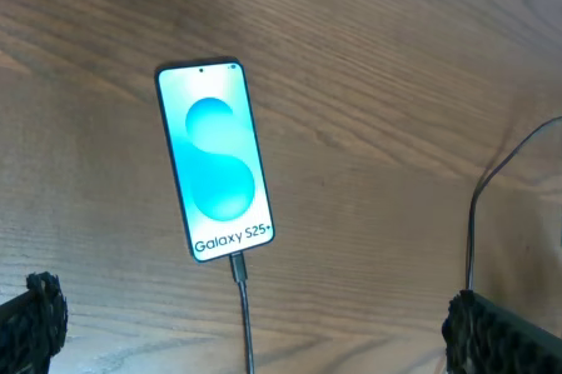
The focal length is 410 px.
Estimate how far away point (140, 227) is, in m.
0.313
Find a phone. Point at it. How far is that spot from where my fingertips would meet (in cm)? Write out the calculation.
Where the fingertips would meet: pixel (252, 316), depth ≈ 9.5 cm
Phone: pixel (204, 98), depth ≈ 32.8 cm
Forward = object depth − fingertip depth = 32.8 − 9.5 = 23.3 cm
Right of the fingertips ≈ -4.1 cm
Down from the fingertips ≈ -9.3 cm
Straight-line distance = √(forward² + right² + down²) = √(23.3² + (-4.1)² + (-9.3)²) = 25.4 cm
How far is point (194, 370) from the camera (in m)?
0.328
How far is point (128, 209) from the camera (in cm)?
30.9
